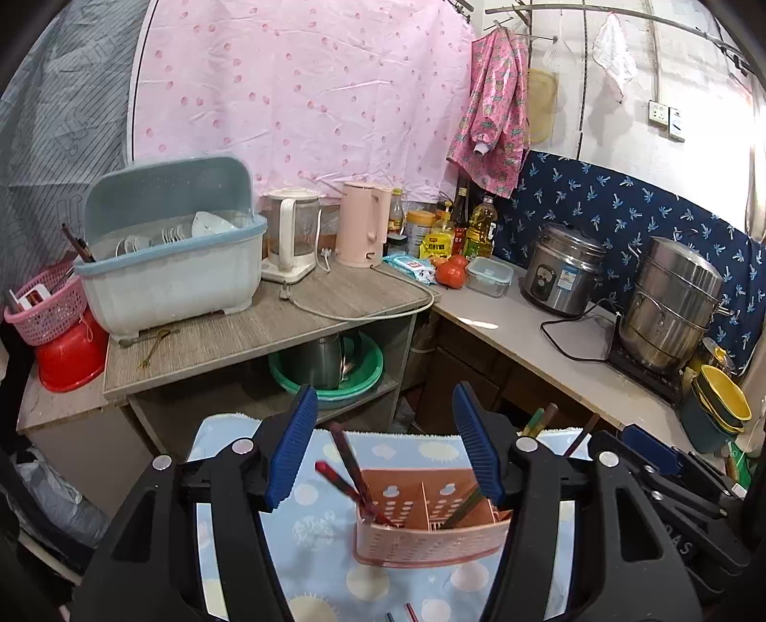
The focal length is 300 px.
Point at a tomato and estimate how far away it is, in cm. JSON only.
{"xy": [450, 275], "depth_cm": 88.1}
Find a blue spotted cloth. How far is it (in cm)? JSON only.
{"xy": [309, 532], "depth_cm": 27.5}
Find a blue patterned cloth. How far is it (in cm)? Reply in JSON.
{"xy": [610, 206], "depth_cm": 78.4}
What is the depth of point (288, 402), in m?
0.813
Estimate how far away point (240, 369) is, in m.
0.877
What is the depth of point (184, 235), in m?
0.534
